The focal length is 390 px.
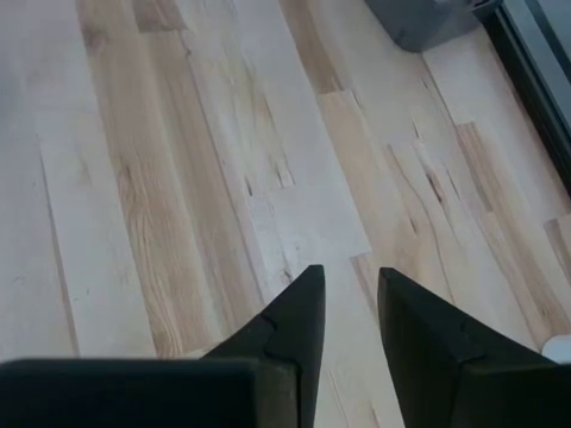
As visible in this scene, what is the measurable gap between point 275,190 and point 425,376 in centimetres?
25.3

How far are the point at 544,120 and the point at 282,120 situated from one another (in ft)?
0.90

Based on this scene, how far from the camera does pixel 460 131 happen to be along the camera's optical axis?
0.37 meters

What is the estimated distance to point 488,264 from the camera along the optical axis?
0.33 metres

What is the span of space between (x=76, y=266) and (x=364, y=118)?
26.0 cm

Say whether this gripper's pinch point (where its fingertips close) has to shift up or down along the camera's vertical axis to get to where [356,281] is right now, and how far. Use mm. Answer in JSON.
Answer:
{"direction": "down", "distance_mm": 35}

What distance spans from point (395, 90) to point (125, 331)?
0.31 m

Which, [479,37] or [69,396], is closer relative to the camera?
[69,396]

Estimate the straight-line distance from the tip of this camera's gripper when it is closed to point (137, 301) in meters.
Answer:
0.21

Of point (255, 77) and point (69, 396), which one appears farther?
point (255, 77)

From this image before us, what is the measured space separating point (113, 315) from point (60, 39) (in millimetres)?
225

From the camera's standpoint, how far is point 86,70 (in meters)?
0.32

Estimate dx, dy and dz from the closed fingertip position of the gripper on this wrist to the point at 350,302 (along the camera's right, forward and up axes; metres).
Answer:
(0.032, 0.192, -0.050)

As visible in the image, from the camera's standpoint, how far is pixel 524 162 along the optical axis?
37.2 cm

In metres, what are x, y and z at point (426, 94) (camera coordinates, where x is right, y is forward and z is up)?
(0.141, 0.375, 0.119)

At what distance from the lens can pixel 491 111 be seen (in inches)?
15.11

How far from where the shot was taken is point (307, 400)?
7.3cm

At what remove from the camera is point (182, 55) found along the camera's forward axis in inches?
13.39

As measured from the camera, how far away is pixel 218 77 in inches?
13.36

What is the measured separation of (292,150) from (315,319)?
263 millimetres

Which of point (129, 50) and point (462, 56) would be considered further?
point (462, 56)

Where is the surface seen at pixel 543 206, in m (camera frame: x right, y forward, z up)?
(0.253, 0.360, 0.008)

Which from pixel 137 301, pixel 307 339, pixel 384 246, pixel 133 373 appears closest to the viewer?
pixel 133 373

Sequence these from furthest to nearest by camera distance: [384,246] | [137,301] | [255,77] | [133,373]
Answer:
[255,77] → [384,246] → [137,301] → [133,373]

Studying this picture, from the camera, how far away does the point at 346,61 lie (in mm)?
369

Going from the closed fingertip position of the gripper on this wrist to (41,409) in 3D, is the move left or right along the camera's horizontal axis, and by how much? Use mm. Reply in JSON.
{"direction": "left", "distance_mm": 43}

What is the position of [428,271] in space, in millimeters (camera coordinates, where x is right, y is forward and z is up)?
(122, 319, -49)
